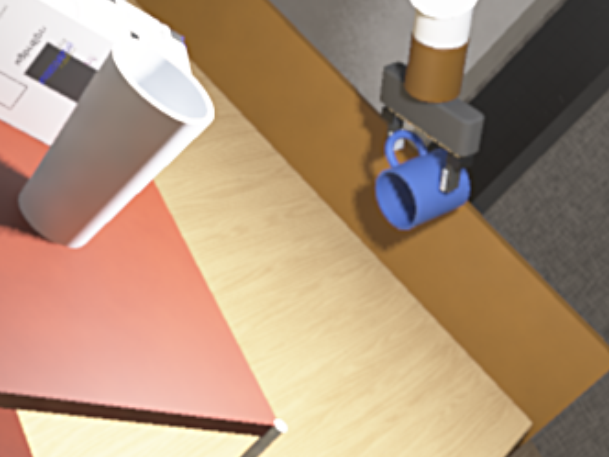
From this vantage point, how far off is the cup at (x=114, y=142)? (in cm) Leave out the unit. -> 70.3
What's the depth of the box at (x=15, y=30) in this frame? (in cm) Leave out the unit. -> 76.5
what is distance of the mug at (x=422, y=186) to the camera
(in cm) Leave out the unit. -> 146.3
